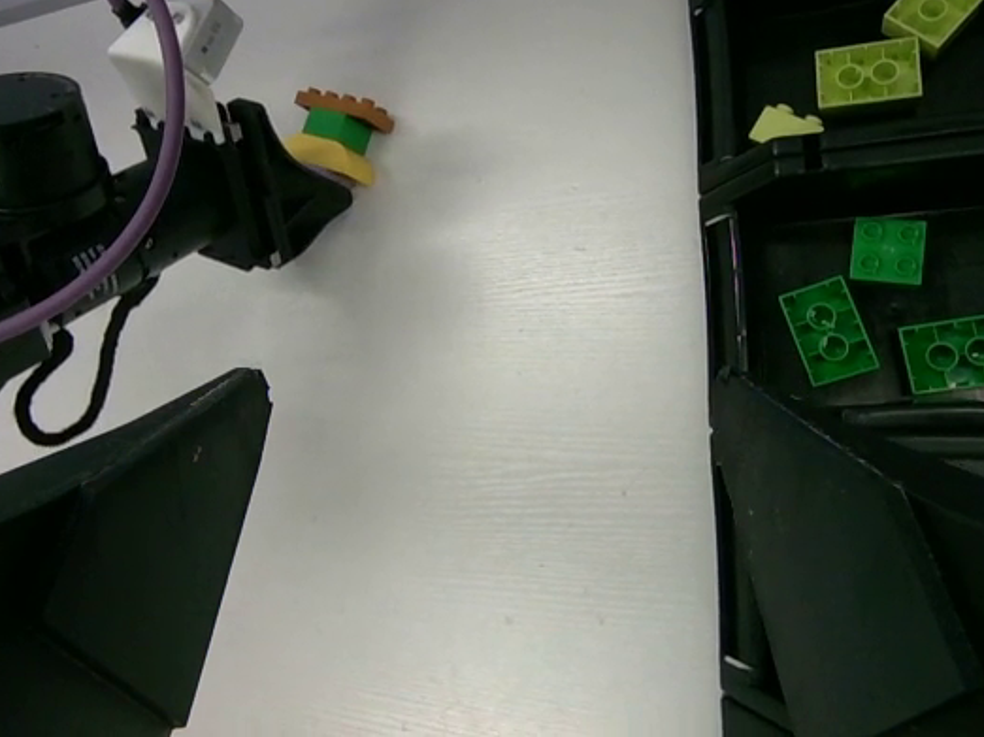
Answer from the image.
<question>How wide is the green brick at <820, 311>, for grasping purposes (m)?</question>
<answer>0.031 m.</answer>
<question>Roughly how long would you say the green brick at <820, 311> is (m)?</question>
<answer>0.048 m.</answer>
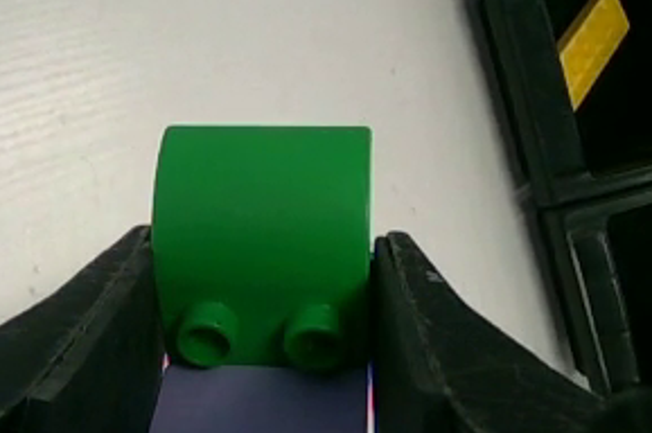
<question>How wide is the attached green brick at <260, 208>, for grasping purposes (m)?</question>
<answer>0.030 m.</answer>
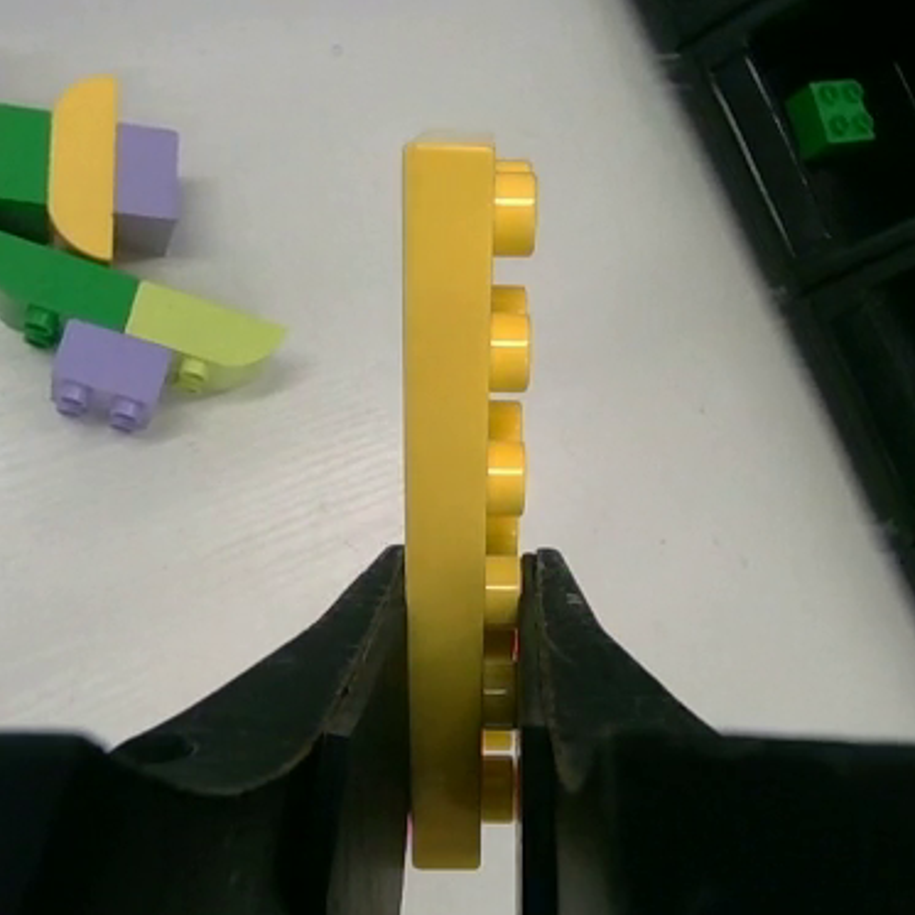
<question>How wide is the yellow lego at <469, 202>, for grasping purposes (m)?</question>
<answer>0.014 m.</answer>
